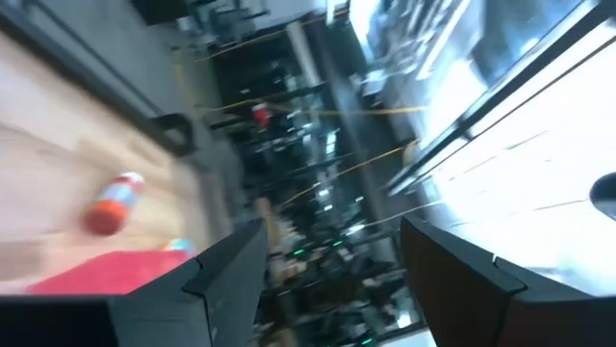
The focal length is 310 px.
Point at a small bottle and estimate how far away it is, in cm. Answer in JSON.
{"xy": [108, 212], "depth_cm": 32.4}
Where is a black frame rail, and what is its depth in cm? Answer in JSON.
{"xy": [439, 143], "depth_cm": 284.8}
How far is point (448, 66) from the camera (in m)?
3.477
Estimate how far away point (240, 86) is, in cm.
545.7
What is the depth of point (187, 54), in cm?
470.8
